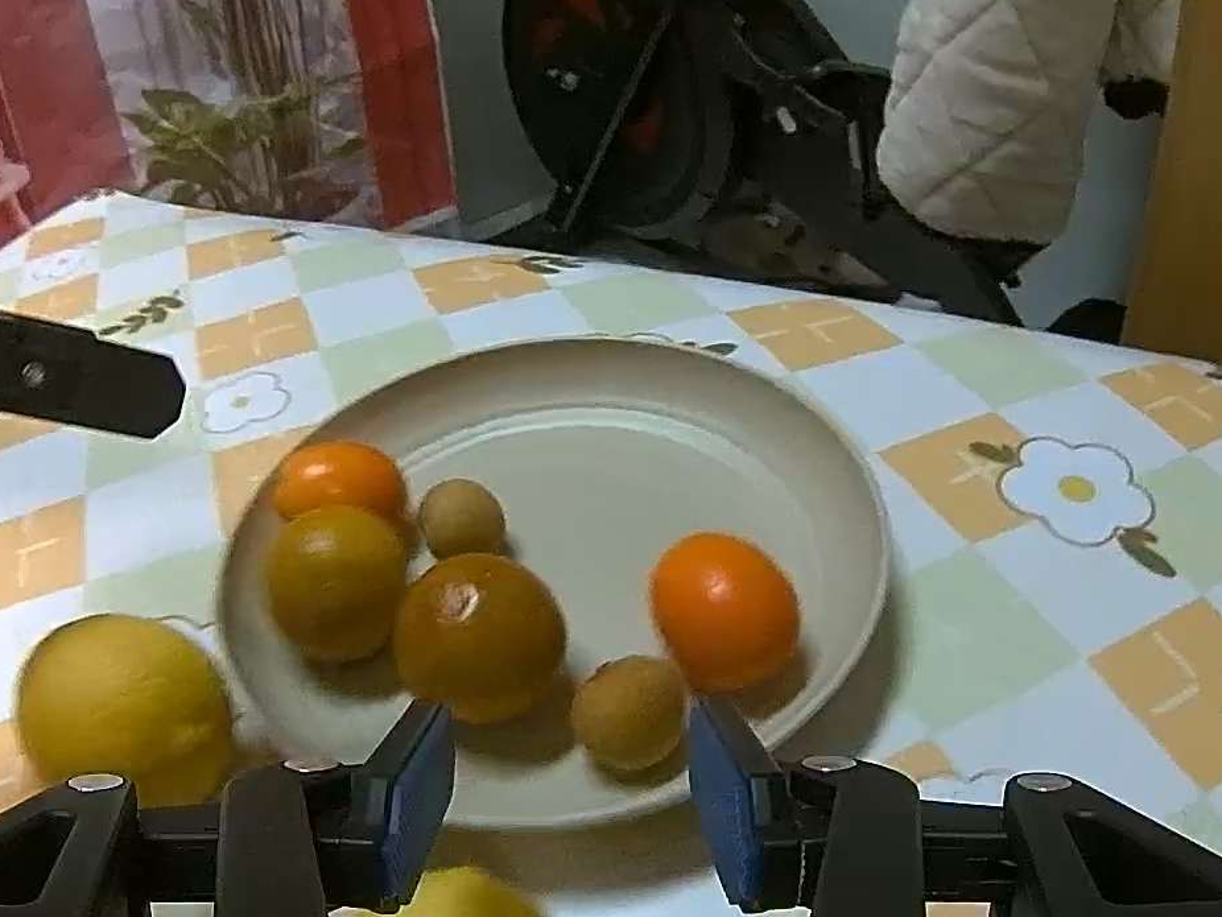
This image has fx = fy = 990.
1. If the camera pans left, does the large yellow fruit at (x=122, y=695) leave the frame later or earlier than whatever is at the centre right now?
later
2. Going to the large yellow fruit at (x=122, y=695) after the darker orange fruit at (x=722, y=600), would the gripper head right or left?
left
